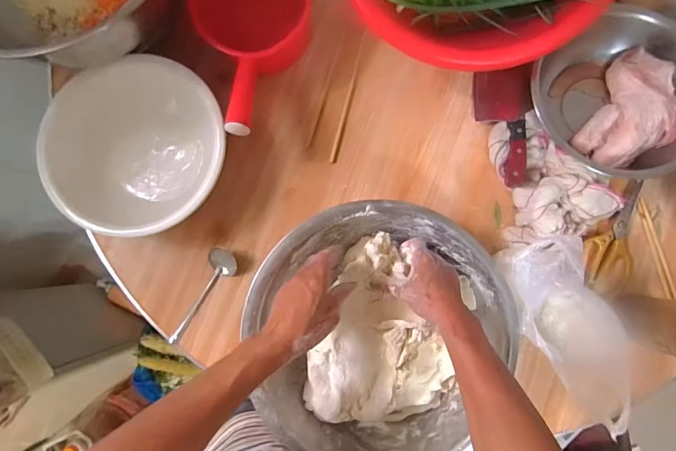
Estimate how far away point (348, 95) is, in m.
0.659
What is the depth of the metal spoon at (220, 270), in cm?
62.0
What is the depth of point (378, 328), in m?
0.516
